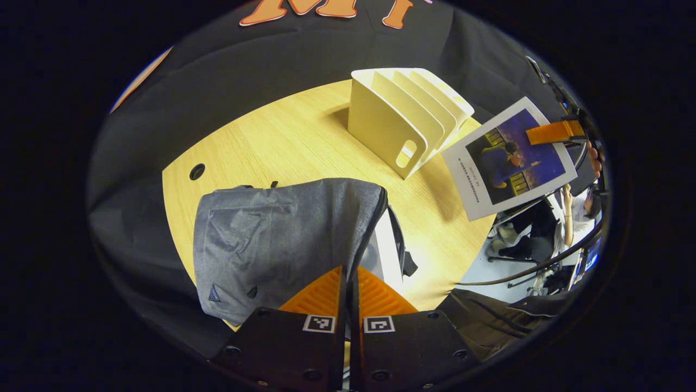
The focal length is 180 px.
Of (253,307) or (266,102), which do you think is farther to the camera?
(266,102)

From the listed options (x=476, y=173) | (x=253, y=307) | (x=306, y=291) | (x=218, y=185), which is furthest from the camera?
(x=218, y=185)

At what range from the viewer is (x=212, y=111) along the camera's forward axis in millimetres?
329

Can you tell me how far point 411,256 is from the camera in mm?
318

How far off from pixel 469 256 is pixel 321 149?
1.554 ft

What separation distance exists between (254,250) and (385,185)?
30.5 cm

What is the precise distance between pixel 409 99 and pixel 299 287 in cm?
47.4

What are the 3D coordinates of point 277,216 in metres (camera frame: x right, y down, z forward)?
(-0.118, 0.033, 0.281)

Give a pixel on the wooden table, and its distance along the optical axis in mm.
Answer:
[271,136], 412 mm

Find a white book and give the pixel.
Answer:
(388,245)

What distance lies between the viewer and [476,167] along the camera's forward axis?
261 millimetres

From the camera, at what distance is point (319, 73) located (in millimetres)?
477

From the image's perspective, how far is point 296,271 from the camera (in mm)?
241

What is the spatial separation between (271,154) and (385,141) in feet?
0.89

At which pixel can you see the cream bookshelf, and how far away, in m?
(403,119), 0.275 m

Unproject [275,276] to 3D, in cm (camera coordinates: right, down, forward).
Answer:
(-11.2, 13.8, 23.6)

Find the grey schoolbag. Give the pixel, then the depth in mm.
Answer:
[283,234], 268 mm

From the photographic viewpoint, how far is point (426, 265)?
31.1 centimetres

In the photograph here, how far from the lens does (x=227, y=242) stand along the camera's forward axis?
0.801 ft

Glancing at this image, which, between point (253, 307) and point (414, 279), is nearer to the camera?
point (253, 307)

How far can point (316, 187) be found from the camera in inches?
11.57
